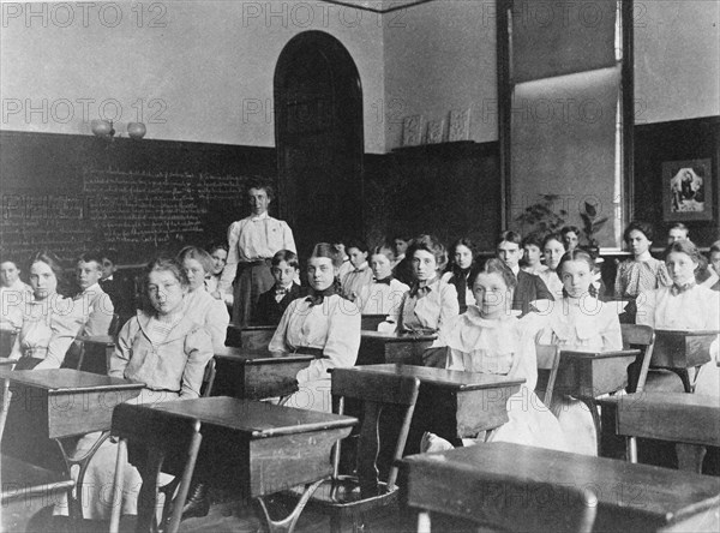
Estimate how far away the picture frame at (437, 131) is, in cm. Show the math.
Opposite edges: (435, 119), (435, 144)
Real span ≈ 28.4 cm
Span in pixels = 144 - 119 = 25 px
Focal length ≈ 870 px
Depth = focal length * real span / span in pixels = 870 * 28.4 / 25 = 988.3 cm
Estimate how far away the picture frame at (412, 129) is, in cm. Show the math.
Opposite edges: (412, 115), (412, 146)
Real span ≈ 37.2 cm
Span in pixels = 146 - 115 = 31 px
Depth = focal length * real span / span in pixels = 870 * 37.2 / 31 = 1044.0 cm
